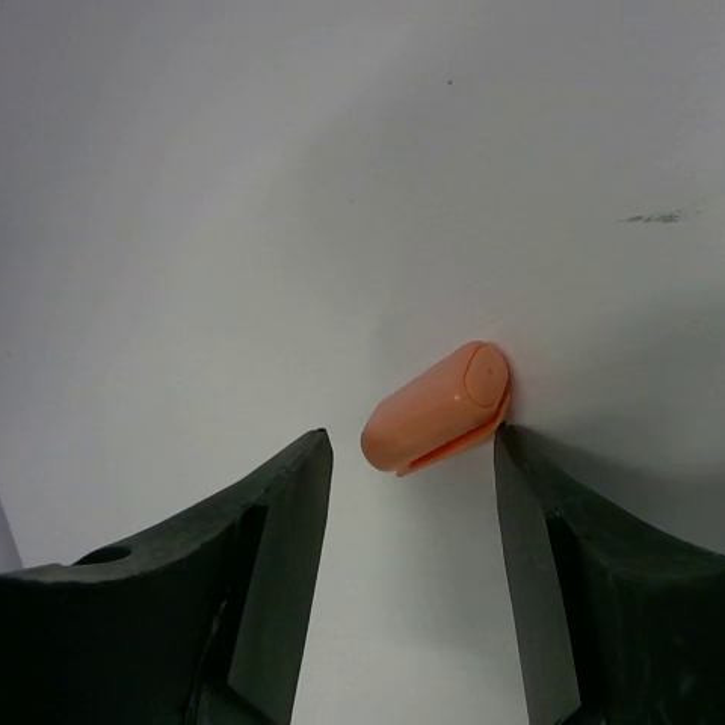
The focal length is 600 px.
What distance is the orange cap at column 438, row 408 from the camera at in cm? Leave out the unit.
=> 14.0
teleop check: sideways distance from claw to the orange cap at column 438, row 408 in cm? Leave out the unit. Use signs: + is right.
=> +0.6
